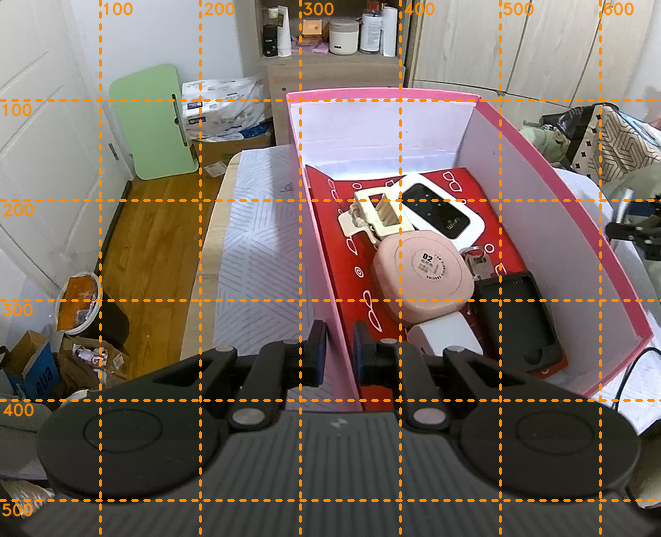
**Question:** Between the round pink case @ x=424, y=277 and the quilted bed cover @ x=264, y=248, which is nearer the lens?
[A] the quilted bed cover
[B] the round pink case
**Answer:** B

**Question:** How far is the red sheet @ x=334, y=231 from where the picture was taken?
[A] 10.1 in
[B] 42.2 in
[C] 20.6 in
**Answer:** A

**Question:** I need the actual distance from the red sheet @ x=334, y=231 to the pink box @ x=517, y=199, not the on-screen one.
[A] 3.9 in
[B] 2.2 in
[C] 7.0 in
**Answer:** C

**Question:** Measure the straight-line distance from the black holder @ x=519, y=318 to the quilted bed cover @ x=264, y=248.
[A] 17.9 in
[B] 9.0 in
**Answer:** B

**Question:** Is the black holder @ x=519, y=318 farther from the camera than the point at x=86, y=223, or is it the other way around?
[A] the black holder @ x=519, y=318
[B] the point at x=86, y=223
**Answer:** B

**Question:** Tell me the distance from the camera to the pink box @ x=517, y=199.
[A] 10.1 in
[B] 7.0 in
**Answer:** A

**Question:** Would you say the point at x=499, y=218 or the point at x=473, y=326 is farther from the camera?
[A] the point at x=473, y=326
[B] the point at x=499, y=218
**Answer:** B

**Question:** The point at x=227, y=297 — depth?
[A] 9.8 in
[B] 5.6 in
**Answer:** A

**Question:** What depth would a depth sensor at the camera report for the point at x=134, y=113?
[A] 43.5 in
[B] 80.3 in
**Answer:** A

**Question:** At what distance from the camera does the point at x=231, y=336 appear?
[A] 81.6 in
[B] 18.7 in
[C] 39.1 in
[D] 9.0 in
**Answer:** D

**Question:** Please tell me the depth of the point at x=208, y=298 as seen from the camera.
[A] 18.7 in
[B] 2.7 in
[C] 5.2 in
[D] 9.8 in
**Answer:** D

